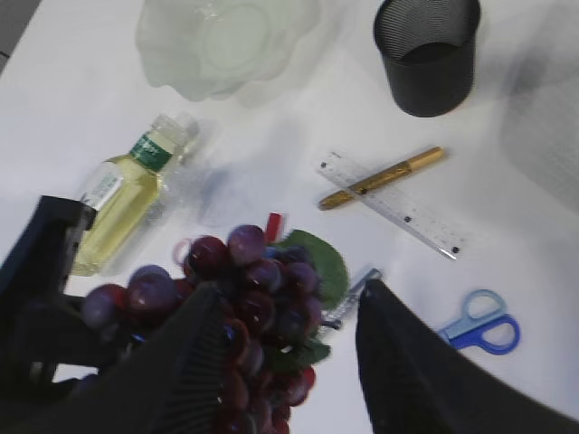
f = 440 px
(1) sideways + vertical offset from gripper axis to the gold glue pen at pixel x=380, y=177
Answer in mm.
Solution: 97 millimeters to the right / 86 millimeters down
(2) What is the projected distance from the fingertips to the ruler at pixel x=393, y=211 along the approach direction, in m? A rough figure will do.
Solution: 0.28 meters
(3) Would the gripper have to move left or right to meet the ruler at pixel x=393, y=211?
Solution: Right
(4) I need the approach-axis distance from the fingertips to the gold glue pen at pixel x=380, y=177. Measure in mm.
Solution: 301 millimeters
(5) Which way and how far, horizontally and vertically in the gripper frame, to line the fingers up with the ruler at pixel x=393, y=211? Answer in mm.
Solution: 108 millimeters to the right / 114 millimeters down
